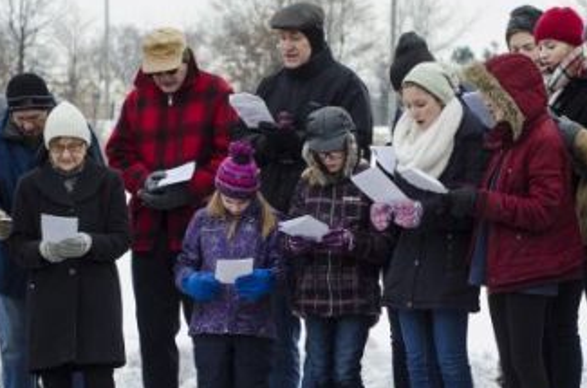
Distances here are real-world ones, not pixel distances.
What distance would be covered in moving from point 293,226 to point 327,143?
51cm

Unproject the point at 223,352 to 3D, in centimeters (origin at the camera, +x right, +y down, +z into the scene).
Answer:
(-39, 87, 862)

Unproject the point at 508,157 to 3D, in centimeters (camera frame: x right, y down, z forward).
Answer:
(109, -18, 793)

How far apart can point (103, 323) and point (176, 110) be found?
1.57 meters

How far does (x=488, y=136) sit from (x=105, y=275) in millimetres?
2159

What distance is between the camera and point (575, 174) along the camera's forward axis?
815cm

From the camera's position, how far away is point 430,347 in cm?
817

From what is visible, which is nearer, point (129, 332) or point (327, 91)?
point (327, 91)

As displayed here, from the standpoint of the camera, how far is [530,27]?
32.3ft

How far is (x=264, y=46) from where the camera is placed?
58.1 meters

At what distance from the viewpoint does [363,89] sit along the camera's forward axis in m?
9.03

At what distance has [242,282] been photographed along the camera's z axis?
27.6ft

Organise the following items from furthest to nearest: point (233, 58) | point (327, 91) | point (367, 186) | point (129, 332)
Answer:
point (233, 58)
point (129, 332)
point (327, 91)
point (367, 186)

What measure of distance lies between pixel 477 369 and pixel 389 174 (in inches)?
110

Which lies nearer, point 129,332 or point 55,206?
point 55,206

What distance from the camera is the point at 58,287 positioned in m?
8.27

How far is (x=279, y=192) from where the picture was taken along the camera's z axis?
29.8 feet

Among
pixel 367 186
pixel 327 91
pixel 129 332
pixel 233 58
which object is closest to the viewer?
pixel 367 186

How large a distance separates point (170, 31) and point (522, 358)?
2985 mm

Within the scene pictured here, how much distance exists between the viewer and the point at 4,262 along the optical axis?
9170mm

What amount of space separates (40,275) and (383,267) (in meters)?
1.81

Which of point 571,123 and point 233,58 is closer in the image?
point 571,123

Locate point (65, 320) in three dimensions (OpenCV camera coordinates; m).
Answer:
(-1.19, 0.66, 8.23)
